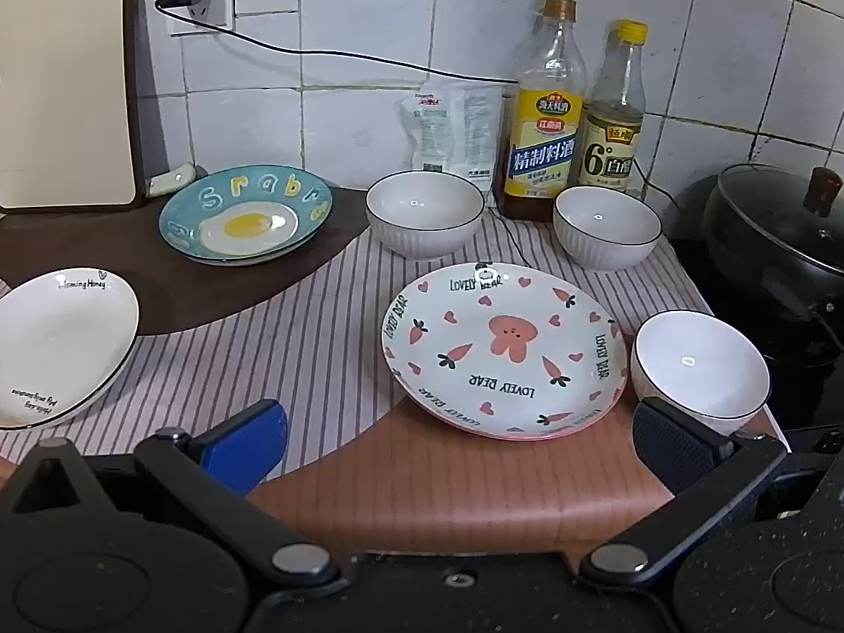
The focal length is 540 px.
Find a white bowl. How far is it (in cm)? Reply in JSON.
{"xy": [421, 213], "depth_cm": 59.2}
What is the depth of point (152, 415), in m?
0.369
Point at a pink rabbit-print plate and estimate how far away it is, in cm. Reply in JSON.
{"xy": [505, 350], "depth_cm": 46.2}
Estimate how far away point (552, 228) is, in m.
0.644
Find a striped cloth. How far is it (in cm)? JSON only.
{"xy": [304, 347], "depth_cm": 44.7}
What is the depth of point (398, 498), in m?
0.345
